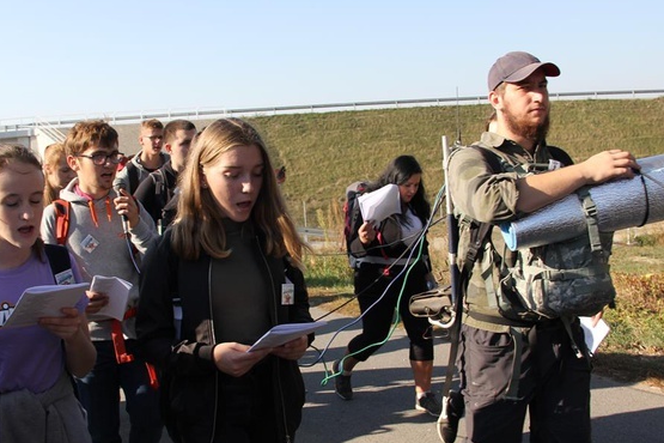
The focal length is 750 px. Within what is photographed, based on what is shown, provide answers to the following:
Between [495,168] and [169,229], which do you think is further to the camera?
[495,168]

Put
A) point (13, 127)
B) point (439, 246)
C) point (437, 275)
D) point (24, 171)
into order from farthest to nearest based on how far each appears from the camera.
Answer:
1. point (13, 127)
2. point (439, 246)
3. point (437, 275)
4. point (24, 171)

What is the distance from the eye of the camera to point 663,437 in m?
4.88

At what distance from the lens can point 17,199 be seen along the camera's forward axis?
265 centimetres

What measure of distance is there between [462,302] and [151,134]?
3.73 meters

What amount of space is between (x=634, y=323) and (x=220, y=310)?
6.05 m

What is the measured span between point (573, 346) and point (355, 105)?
58472 millimetres

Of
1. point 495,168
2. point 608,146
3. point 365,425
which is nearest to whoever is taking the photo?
point 495,168

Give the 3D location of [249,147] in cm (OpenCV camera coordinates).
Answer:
(-31, -28, 279)

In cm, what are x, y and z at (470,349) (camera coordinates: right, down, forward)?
(64, 59, 347)

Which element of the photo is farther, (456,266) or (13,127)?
(13,127)

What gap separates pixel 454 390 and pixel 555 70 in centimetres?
168

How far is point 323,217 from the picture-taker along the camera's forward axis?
16.1 m

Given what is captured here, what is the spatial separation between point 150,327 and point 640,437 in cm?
363

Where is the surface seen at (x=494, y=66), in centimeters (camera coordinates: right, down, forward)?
(75, -72, 351)

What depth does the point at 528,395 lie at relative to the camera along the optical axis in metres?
3.30

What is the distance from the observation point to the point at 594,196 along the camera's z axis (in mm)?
3032

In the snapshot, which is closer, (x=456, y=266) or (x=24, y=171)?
(x=24, y=171)

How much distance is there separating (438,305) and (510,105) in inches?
41.8

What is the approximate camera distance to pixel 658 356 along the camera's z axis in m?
6.49

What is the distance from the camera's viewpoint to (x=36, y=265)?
2.77m

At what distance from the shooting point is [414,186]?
6020 millimetres

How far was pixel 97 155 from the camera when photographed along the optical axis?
424 cm
